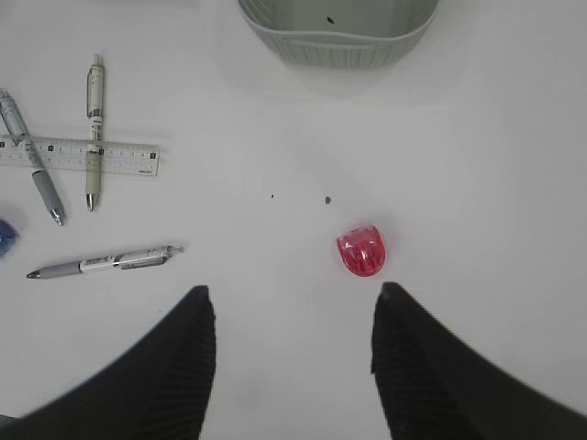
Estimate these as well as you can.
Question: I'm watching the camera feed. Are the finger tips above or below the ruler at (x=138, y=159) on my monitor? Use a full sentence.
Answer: In the photo, the finger tips are below the ruler at (x=138, y=159).

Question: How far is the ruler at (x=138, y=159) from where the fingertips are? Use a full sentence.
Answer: The separation between the fingertips and the ruler at (x=138, y=159) measures 338 mm.

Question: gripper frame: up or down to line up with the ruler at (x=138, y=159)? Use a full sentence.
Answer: In the gripper's frame, pointing straight at the ruler at (x=138, y=159) requires the gripper to move down.

